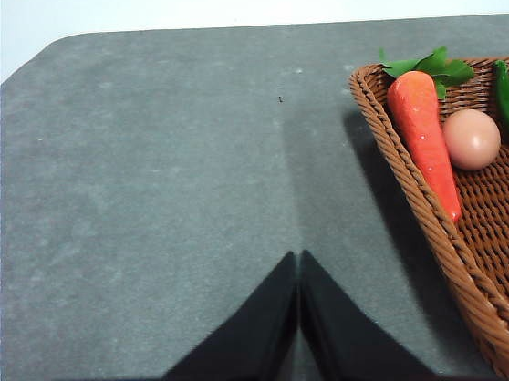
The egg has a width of 0.041 m.
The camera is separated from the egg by 0.319 m.
